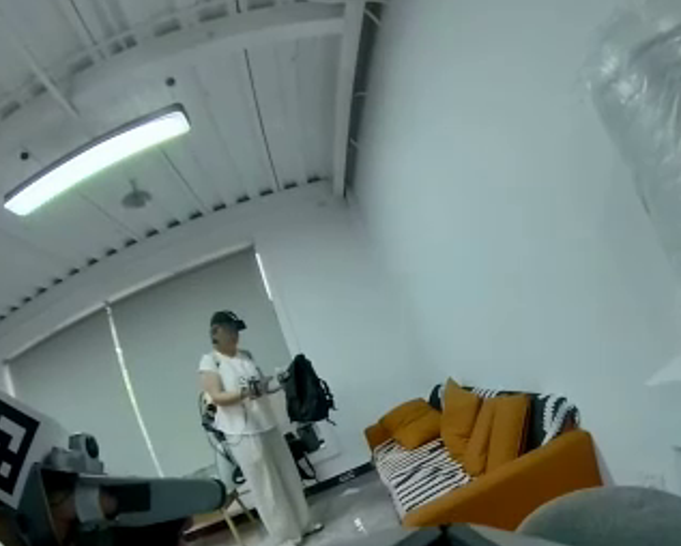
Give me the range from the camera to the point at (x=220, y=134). approximately 8 feet
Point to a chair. (x=639, y=525)
